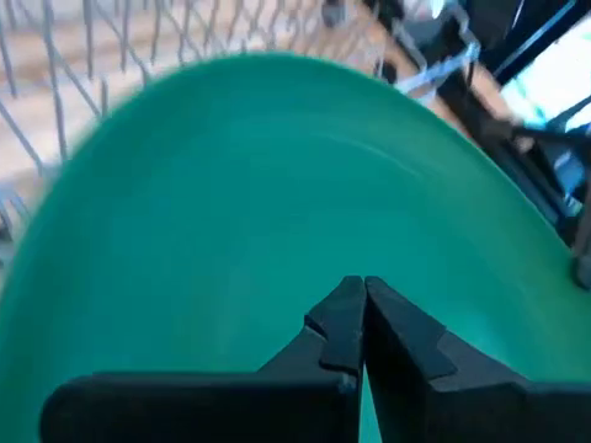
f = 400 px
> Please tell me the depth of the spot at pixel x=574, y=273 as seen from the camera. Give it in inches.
roughly 7.9 inches
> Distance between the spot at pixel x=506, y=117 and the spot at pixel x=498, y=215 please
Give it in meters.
roughly 0.562 meters
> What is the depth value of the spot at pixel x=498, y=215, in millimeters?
roughly 220 millimeters
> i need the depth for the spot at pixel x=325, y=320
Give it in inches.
roughly 3.0 inches
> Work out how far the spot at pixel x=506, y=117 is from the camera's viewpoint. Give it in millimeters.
roughly 685 millimeters
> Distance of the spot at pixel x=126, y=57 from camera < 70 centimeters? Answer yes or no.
yes
